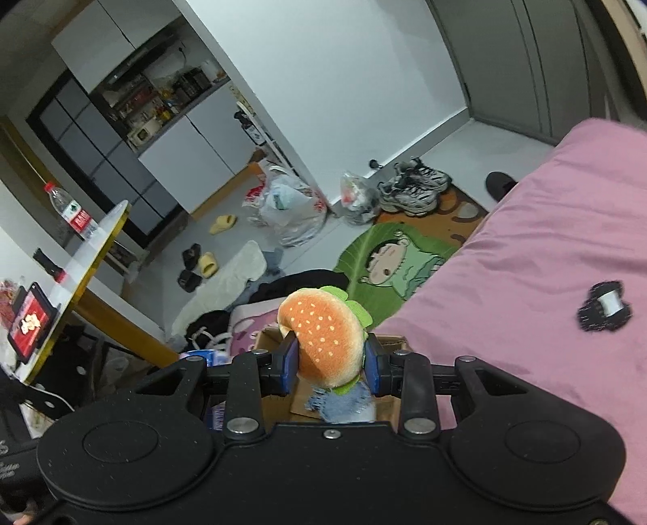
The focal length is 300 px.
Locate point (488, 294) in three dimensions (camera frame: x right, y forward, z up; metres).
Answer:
(0.178, 0.312, -0.029)

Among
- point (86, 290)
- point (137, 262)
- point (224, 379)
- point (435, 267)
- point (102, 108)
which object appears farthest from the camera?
point (137, 262)

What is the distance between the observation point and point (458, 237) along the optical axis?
95.1 cm

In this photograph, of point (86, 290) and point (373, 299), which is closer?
point (86, 290)

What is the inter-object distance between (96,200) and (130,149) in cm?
58.4

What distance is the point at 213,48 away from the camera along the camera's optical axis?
0.848 metres

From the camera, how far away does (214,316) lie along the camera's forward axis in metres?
1.131

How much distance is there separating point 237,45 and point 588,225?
1.110 meters

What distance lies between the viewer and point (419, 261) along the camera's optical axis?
968 millimetres

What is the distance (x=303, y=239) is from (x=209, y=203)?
1263 mm

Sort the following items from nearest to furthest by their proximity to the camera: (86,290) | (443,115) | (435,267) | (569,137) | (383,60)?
(569,137)
(86,290)
(435,267)
(383,60)
(443,115)

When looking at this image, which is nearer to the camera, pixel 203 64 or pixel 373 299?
pixel 373 299

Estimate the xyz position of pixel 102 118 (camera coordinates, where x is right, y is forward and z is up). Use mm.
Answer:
(-1991, 1790, 1304)

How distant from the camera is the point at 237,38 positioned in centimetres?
78.7

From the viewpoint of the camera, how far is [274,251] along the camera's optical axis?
139.7 cm

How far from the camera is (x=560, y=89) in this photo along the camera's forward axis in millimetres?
735

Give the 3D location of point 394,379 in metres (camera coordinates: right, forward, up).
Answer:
(0.021, 0.095, -0.037)

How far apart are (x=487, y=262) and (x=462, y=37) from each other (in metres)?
1.260

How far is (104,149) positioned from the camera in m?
1.949

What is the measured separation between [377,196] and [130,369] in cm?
134.9

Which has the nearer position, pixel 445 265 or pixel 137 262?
pixel 445 265

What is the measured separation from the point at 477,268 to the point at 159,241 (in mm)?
2815

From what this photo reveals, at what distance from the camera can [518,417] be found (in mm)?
53
